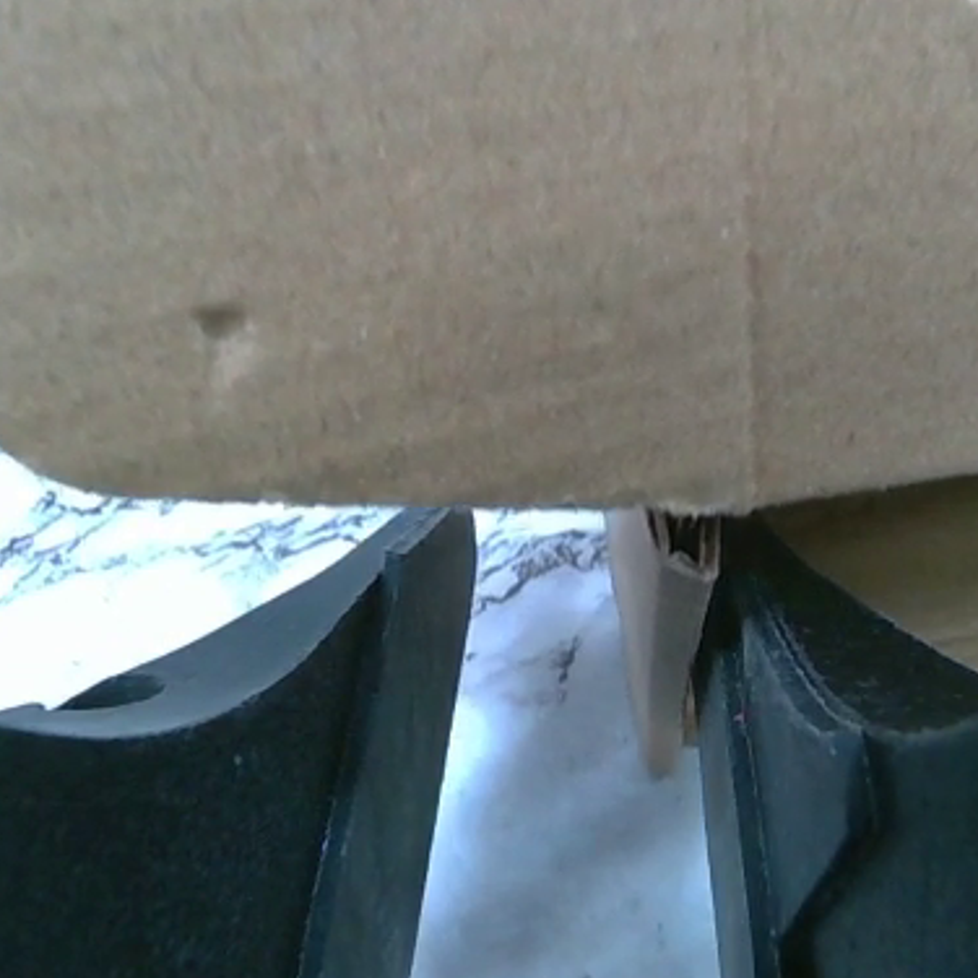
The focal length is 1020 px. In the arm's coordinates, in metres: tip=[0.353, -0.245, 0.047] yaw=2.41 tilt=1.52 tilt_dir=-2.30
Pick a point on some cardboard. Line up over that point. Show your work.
Cardboard: pixel (700, 126)
Where the gripper would land: (589, 602)
Error right in the image ≈ 0.014 m
Error up in the image ≈ -0.021 m, after correcting for the viewing angle (in raw pixels, the point is above the landing spot)
Image right, in the arm's axes = (cos(yaw), sin(yaw)) = (cos(2.41), sin(2.41)) = (-0.744, 0.668)
Image up, in the arm's axes = (-sin(yaw), cos(yaw)) = (-0.668, -0.744)
Move = error right × image right + error up × image up = 0.014 × (-0.744, 0.668) + (-0.021) × (-0.668, -0.744) = (0.004, 0.025) m
Goal = tip + move = (0.353, -0.245) + (0.004, 0.025) = (0.357, -0.220) m
Distance to move = √(0.004² + 0.025²) = 0.025 m
Already lined up (within 0.02 m)? 0.025 ≥ 0.02, so no
